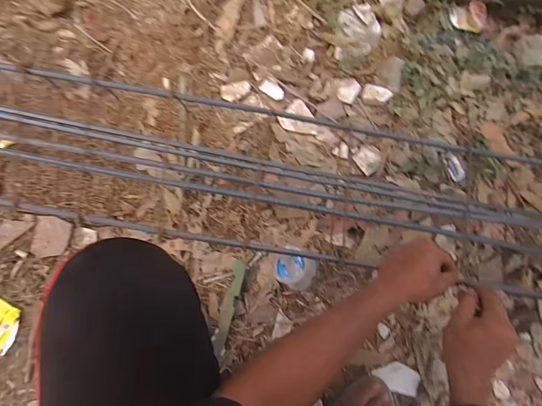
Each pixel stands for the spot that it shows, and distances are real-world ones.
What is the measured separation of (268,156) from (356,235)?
0.815ft

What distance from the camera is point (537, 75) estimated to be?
669 millimetres

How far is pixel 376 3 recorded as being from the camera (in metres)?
0.697

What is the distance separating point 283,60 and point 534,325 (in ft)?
2.537

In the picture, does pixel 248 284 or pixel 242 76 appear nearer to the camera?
pixel 248 284

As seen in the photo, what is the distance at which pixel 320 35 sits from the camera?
0.706m

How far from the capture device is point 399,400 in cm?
59.9

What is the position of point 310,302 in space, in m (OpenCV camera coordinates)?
(0.081, 0.199, 0.619)

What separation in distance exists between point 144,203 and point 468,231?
2.224ft

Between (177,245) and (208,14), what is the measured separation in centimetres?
50.9

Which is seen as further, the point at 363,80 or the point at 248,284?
the point at 363,80

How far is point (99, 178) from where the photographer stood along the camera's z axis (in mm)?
652

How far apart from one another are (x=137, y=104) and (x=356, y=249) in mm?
551

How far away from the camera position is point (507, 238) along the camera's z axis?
0.637 meters

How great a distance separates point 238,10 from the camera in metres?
0.696

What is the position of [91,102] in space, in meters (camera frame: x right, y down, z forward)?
(-0.375, -0.211, 0.673)

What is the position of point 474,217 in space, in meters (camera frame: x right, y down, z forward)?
(0.439, 0.030, 0.654)

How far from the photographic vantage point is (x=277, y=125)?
0.677m

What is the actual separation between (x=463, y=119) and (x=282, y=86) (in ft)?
1.361

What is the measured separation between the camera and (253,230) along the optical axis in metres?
0.647
